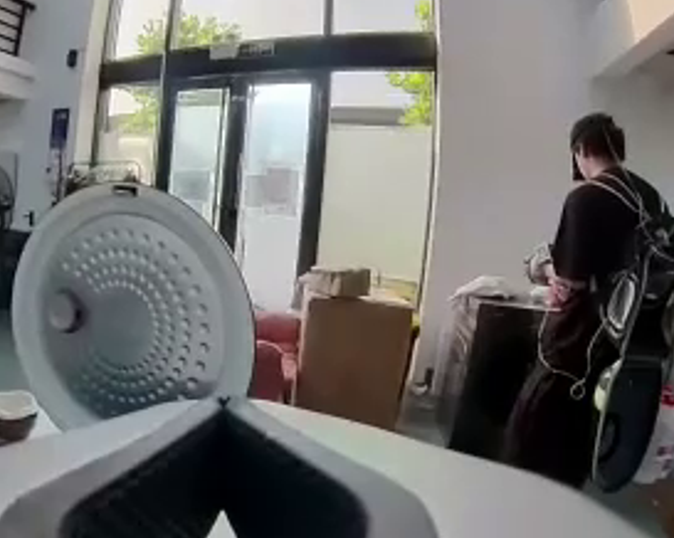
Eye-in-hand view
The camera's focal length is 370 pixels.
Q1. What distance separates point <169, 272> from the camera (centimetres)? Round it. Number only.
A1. 29

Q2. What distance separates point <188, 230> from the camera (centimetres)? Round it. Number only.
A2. 28

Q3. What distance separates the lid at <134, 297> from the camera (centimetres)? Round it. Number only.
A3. 29

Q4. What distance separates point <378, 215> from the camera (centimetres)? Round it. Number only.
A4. 311

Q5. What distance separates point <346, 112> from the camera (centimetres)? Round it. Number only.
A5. 305

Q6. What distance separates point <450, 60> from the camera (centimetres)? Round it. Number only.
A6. 260

